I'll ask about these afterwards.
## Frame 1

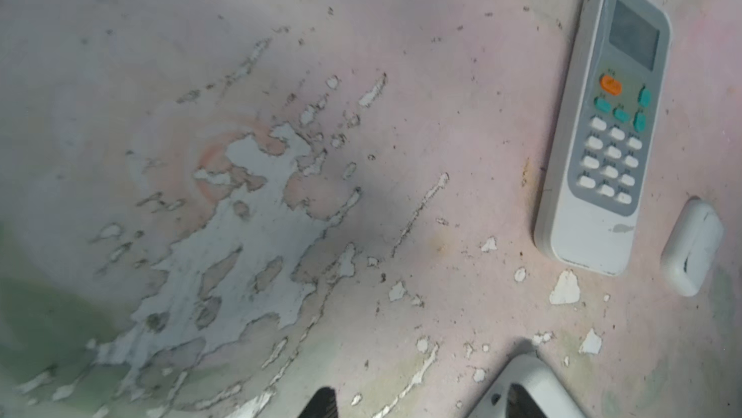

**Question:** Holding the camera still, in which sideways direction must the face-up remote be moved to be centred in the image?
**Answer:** Left

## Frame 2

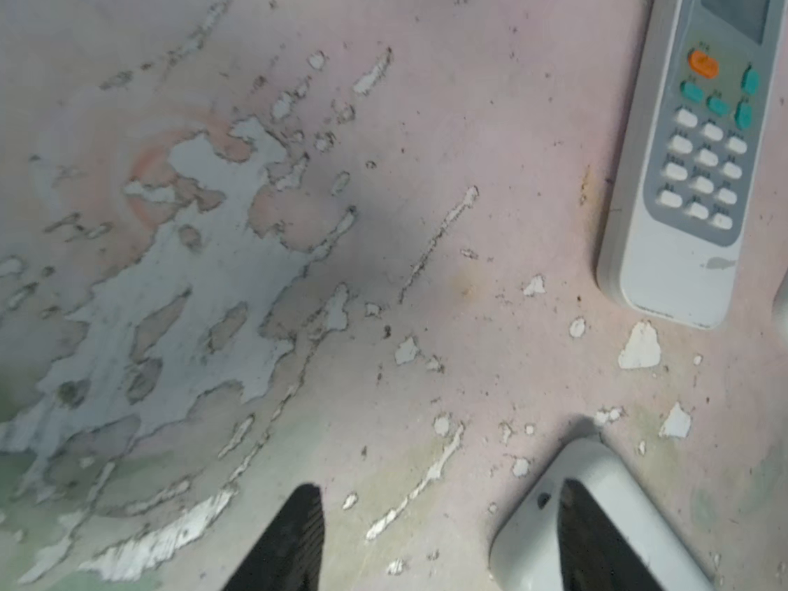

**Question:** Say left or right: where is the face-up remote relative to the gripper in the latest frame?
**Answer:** Right

